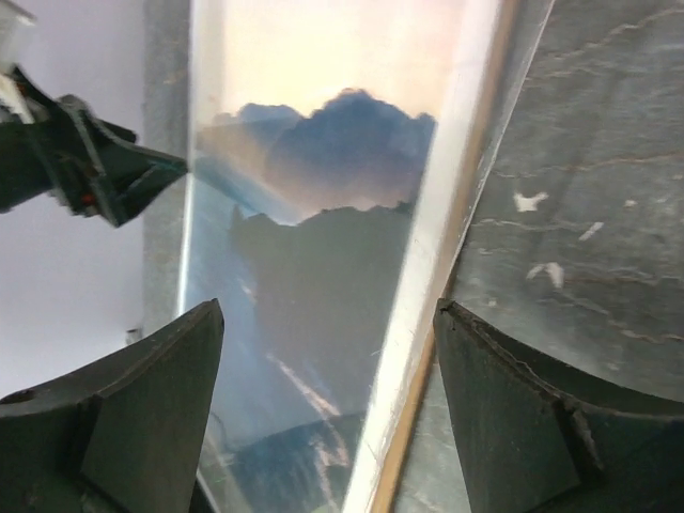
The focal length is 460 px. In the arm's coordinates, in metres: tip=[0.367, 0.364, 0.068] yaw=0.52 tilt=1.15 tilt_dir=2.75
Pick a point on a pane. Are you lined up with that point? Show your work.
Pane: at (323, 75)
Spot straight below the gripper: (444, 294)
Offset right in the picture ≈ -0.078 m
Offset up in the picture ≈ 0.102 m
Picture right, in the arm's axes = (cos(yaw), sin(yaw)) = (cos(0.52), sin(0.52)) = (0.868, 0.497)
Picture up, in the arm's axes = (-sin(yaw), cos(yaw)) = (-0.497, 0.868)
Move = offset right * picture right + offset up * picture up = -0.078 * (0.868, 0.497) + 0.102 * (-0.497, 0.868) = (-0.118, 0.050) m
Goal = tip + move = (0.367, 0.364) + (-0.118, 0.050) = (0.249, 0.414) m
Length of the move = sqrt((-0.118)^2 + 0.050^2) = 0.128 m
Lined up (within 0.02 m)? 0.128 >= 0.02, so no
